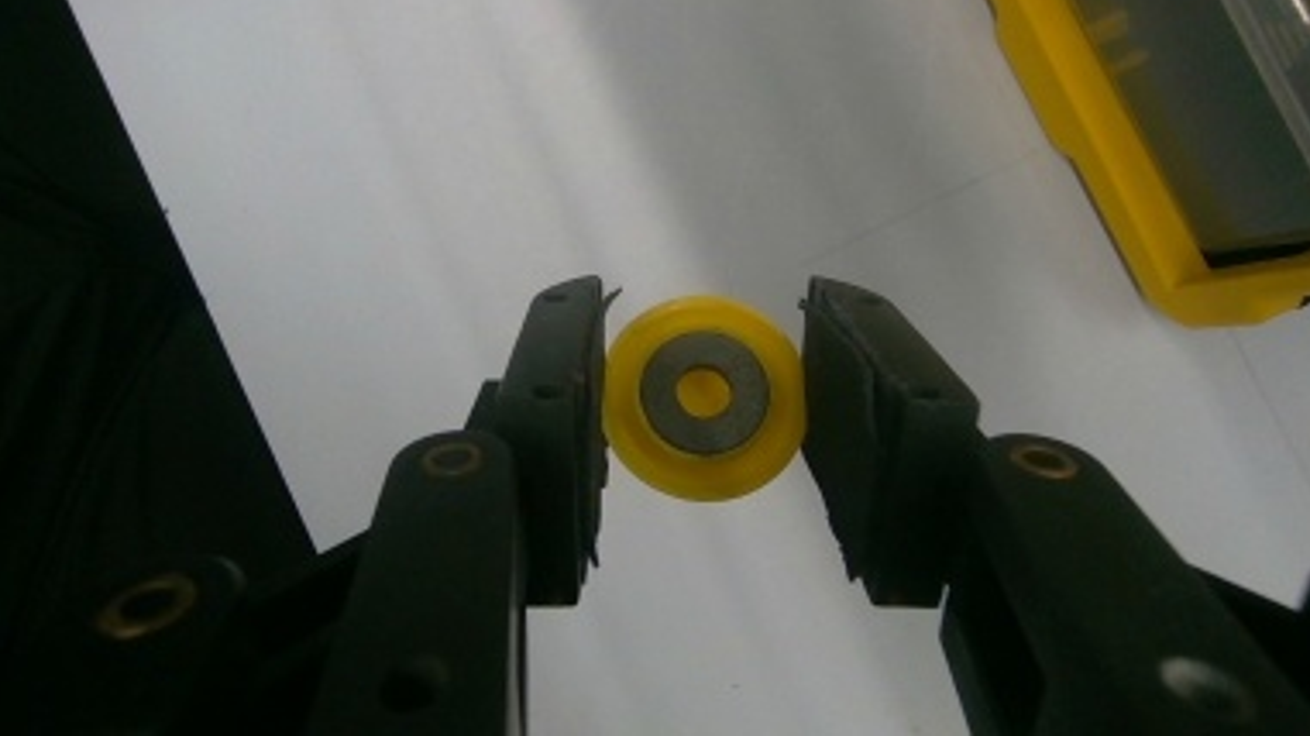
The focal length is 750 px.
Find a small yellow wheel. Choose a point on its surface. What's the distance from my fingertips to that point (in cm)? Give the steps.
Where the fingertips would meet: at (704, 366), depth ~ 11.2 cm
Small yellow wheel: at (703, 421), depth ~ 8.7 cm
Forward = object depth - fingertip depth = 8.7 - 11.2 = -2.5 cm
Right of the fingertips ~ -0.2 cm
Down from the fingertips ~ 0.5 cm
Total distance = sqrt(forward**2 + right**2 + down**2) = sqrt((-2.5)**2 + (-0.2)**2 + 0.5**2) = 2.6 cm
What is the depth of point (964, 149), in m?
0.286
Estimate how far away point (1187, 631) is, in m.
0.051
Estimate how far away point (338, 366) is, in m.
0.278
